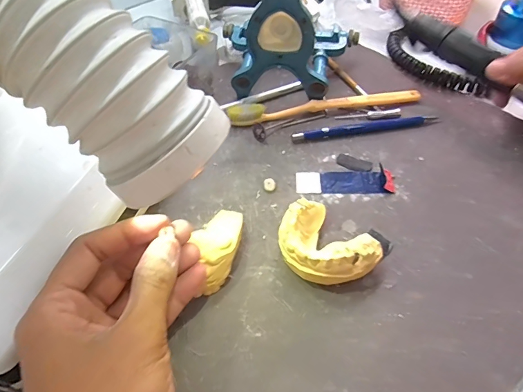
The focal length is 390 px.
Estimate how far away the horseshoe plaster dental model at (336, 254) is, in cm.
25.3
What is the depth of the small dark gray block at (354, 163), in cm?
32.7
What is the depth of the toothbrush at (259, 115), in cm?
37.6
